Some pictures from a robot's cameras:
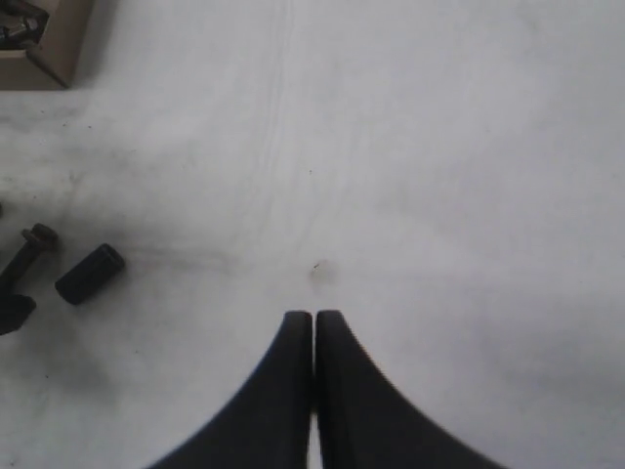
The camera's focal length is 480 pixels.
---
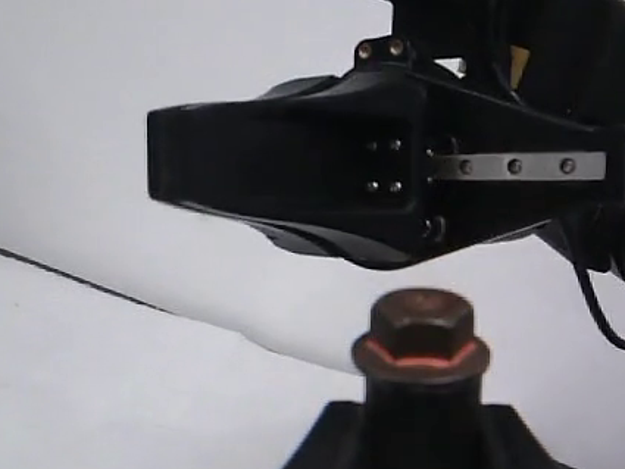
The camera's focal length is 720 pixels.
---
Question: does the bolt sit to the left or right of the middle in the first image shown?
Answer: left

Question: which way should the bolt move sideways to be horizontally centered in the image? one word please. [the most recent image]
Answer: left

